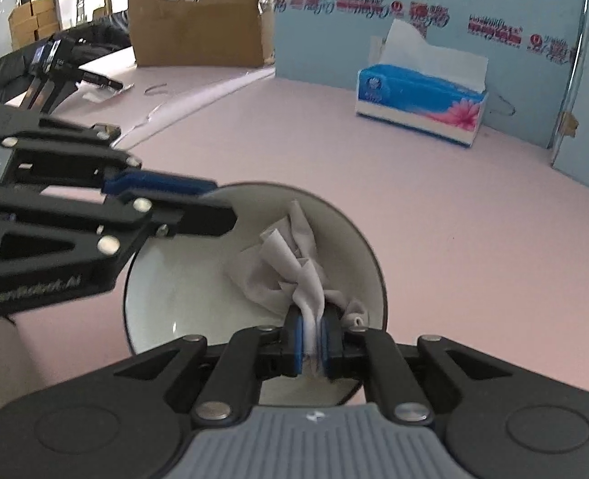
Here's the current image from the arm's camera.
1. Please verify whether the lens is less than 70 cm from pixel (216, 152). Answer yes or no.
Yes
2. depth from camera for pixel (147, 290)
In centimeters, please.
14.5 cm
3. I wonder if pixel (83, 314) is further away from the camera than pixel (468, 85). Answer yes or no.
No
4. Which is closer: pixel (117, 321), pixel (545, 107)?
Pixel (117, 321)
